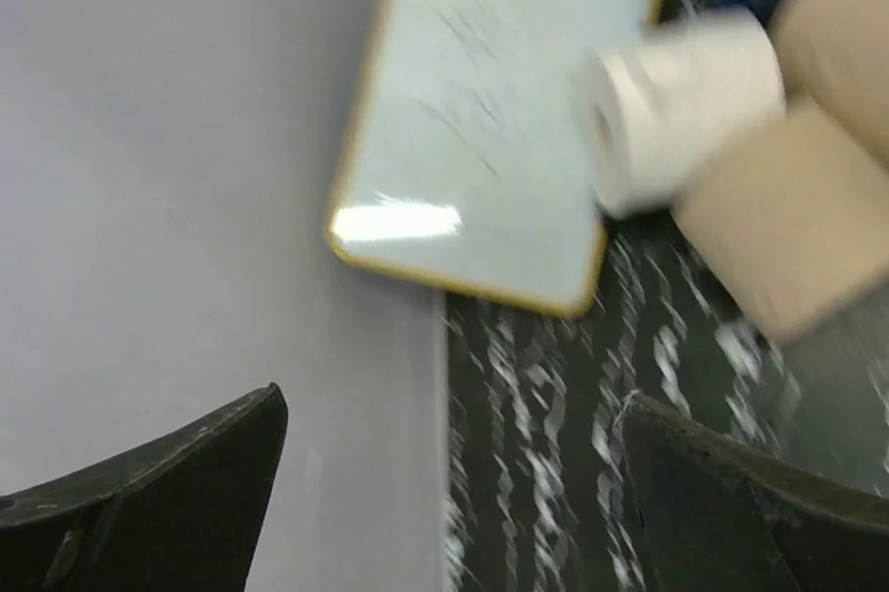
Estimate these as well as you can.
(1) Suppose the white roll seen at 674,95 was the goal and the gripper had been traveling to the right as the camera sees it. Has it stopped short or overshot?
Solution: stopped short
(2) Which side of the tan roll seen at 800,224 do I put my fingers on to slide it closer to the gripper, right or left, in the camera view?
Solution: right
